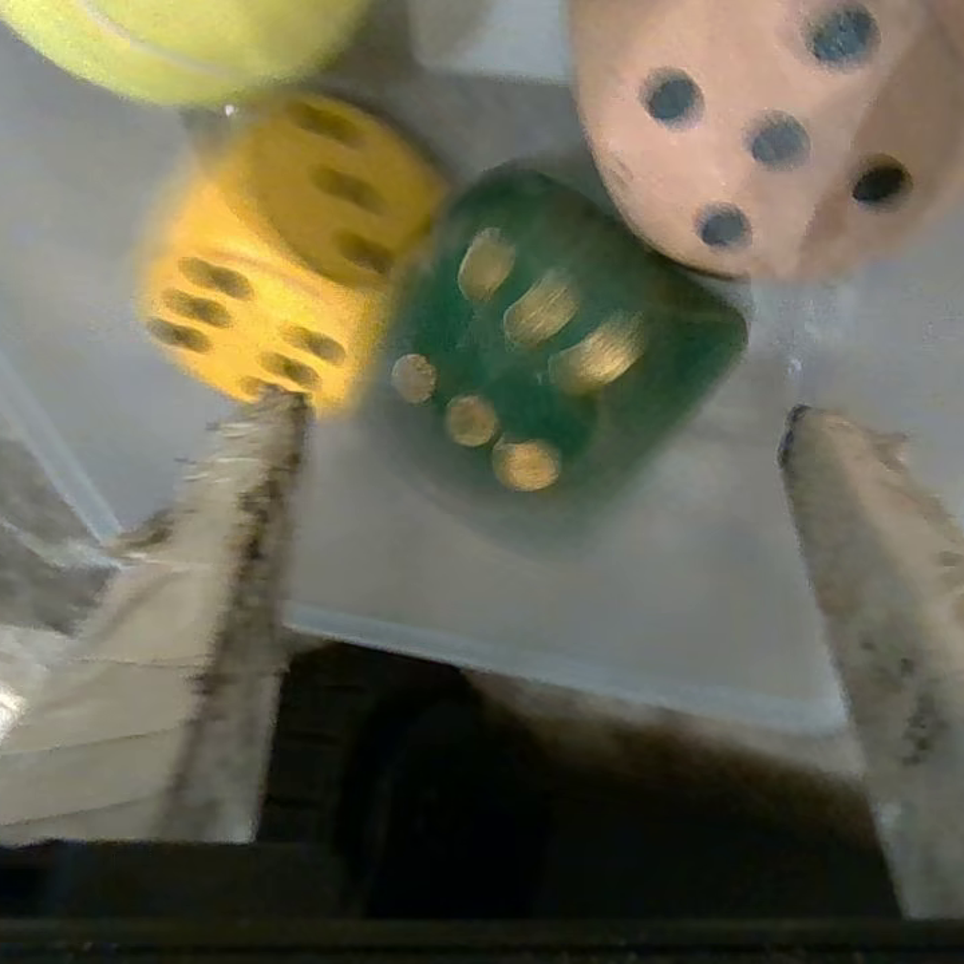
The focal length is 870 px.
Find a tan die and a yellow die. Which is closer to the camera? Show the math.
Tan die: pixel (773, 129), depth ≈ 11.3 cm
Yellow die: pixel (285, 249), depth ≈ 15.0 cm
Depths: 11.3 < 15.0
Closer: tan die
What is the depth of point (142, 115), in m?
0.205
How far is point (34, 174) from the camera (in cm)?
23.0
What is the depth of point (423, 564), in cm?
22.6
